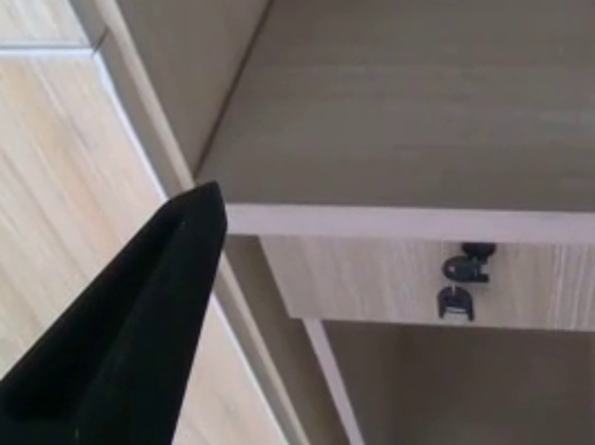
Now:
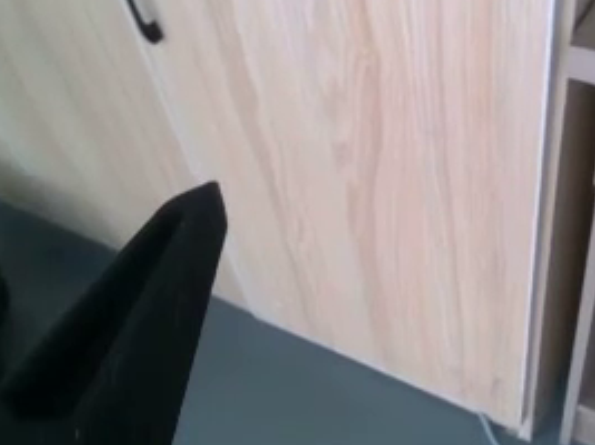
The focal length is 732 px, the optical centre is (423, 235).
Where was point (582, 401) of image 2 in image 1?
out of view
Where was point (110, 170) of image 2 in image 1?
out of view
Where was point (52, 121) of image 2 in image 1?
out of view
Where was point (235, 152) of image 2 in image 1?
out of view
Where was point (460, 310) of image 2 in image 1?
out of view
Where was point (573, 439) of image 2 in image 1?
out of view
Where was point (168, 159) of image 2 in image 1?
out of view
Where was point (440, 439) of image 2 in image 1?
out of view
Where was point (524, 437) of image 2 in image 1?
out of view
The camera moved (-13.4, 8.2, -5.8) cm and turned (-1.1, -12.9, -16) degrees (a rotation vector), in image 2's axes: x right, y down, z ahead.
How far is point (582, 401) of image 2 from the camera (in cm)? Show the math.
In image 1: out of view, so can't triangulate
Depth: about 95.5 cm
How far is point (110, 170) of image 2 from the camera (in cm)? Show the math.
In image 1: out of view, so can't triangulate
Depth: about 97.4 cm
